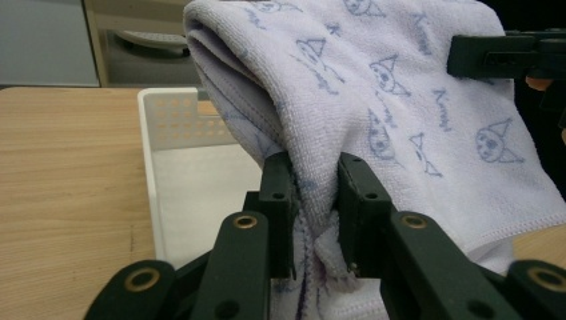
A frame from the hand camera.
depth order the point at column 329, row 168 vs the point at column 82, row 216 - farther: The point at column 82, row 216
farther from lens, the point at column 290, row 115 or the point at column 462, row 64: The point at column 462, row 64
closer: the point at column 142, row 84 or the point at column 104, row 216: The point at column 104, row 216
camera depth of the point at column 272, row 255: 3.1 inches
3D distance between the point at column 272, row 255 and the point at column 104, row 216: 10.6 inches
